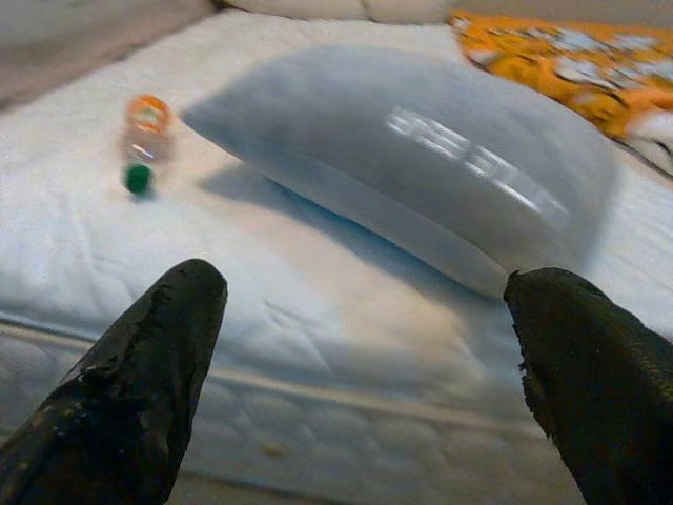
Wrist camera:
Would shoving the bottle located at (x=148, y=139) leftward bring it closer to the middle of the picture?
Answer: no
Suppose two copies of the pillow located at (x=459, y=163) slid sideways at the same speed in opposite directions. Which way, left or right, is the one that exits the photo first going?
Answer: right
